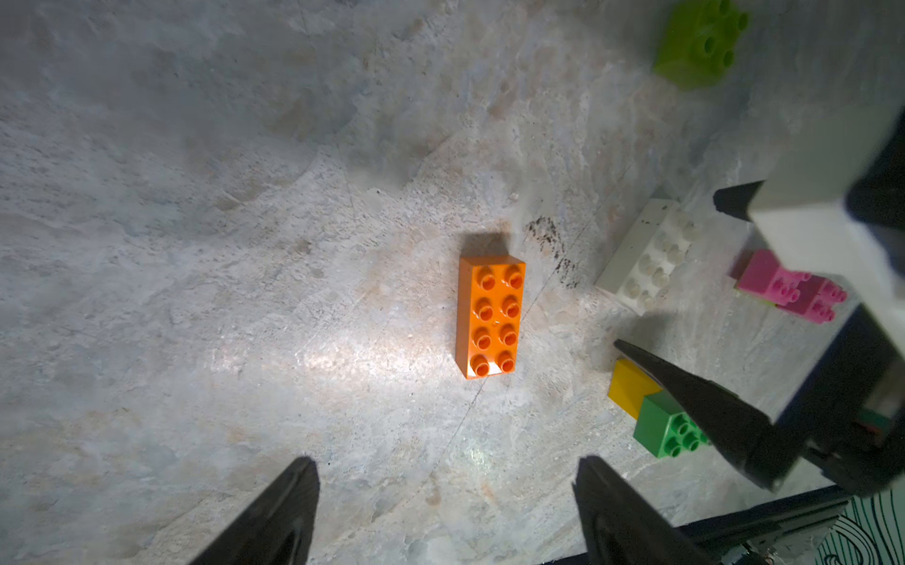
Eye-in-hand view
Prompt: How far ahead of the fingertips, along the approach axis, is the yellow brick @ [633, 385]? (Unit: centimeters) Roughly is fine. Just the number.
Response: 11

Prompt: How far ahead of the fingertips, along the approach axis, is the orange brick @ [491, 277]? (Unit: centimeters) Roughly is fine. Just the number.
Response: 9

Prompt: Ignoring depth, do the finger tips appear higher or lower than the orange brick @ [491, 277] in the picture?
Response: lower

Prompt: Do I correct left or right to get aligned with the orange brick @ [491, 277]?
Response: right

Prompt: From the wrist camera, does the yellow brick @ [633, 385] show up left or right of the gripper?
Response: right

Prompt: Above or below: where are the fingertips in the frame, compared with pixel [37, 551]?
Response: above

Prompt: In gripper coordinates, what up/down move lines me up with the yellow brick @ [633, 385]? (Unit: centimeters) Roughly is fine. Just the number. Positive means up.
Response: -7

